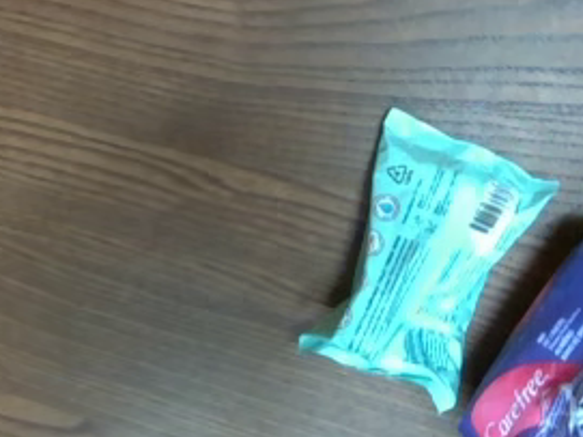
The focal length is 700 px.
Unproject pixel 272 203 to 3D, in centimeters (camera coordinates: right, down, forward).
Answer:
(-1.1, -0.8, 36.9)

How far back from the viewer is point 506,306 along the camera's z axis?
368mm

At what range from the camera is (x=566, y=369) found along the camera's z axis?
30.9 cm

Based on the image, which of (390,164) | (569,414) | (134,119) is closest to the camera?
(569,414)

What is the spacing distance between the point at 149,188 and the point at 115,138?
3.3 centimetres

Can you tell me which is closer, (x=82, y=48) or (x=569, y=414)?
(x=569, y=414)

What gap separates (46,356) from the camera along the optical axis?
38.8 centimetres

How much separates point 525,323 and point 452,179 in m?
0.07

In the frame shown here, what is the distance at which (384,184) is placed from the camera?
1.132 feet

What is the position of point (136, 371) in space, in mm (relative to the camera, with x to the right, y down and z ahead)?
(-87, 86, 385)

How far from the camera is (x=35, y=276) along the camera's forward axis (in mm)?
383

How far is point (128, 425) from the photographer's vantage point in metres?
0.39

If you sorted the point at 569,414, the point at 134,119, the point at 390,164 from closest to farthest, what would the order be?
the point at 569,414, the point at 390,164, the point at 134,119

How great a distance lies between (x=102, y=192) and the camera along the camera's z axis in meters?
0.38

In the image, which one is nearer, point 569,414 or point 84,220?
point 569,414

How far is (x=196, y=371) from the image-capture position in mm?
383

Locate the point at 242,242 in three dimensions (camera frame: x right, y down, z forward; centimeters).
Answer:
(-2.7, 1.3, 37.3)

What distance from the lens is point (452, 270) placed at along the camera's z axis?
33.9cm

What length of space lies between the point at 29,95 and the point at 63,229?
0.08 metres

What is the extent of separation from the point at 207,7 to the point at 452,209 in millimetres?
160

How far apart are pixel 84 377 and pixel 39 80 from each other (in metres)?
0.17

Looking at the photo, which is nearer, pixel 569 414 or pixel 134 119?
pixel 569 414

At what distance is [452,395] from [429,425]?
4.2 cm
